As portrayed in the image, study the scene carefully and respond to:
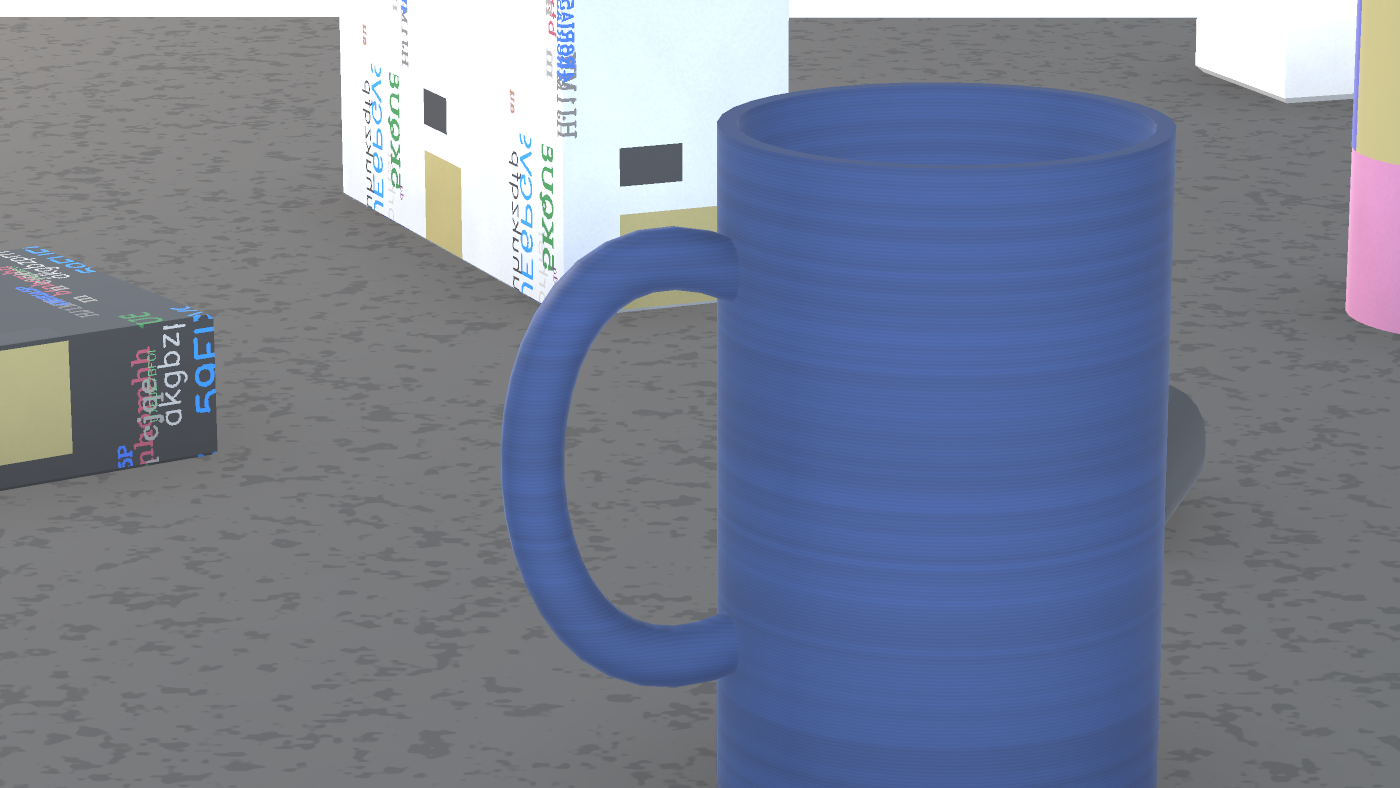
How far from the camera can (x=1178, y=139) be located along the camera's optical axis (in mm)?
1202

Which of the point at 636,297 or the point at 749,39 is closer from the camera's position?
the point at 636,297

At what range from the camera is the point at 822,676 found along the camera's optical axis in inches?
25.25

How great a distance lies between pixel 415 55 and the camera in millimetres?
1062

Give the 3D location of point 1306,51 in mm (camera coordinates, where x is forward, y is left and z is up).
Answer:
(1252, -183, 103)

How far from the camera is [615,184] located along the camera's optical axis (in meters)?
0.984

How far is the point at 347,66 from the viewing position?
1.111 m

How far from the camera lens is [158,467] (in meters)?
0.860

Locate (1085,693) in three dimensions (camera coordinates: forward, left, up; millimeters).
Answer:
(643, -60, -46)

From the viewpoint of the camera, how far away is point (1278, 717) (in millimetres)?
706

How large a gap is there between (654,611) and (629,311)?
0.780 feet

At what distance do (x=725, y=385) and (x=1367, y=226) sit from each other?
0.361 metres

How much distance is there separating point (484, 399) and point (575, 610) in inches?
10.68

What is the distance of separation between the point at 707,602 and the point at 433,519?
77mm

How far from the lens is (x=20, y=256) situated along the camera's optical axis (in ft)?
3.002

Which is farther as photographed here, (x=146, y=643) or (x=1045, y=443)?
(x=146, y=643)

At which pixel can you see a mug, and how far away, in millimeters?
(902,439), 627 millimeters

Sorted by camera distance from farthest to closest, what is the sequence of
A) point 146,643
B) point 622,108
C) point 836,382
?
point 622,108 → point 146,643 → point 836,382
